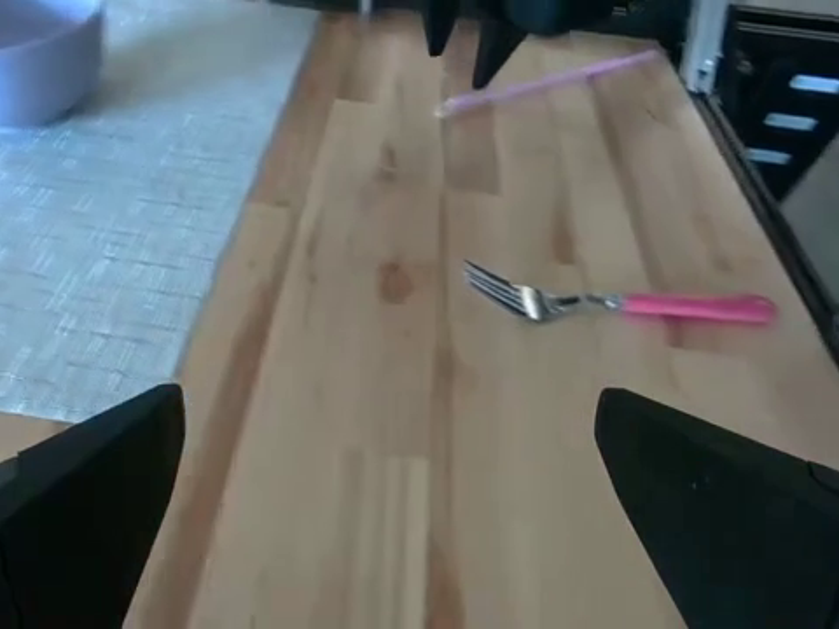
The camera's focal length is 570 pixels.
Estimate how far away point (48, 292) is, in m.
0.31
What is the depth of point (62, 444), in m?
0.08
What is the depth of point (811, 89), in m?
0.62
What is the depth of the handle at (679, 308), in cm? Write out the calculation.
Actual size: about 9.2 cm
Edge pixels: (622, 307), (776, 310)
Size in the image = sqrt((776 - 622)^2 + (310 - 307)^2) = 154 px
Depth = focal length * actual size / size in the image = 570 * 9.2 / 154 = 34.1 cm
